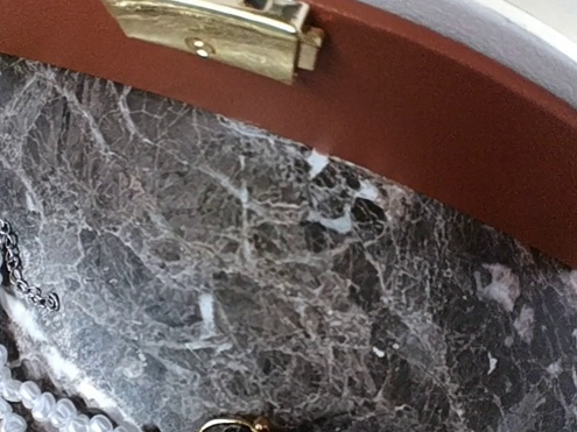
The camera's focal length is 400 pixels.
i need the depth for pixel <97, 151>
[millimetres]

105 mm

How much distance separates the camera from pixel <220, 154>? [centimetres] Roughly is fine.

11 cm

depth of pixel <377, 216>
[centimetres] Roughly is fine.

11 cm

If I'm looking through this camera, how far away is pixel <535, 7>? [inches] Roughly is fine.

4 in

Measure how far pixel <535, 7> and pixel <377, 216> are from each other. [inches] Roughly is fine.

4 in

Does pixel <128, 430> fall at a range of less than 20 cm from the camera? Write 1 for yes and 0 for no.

1

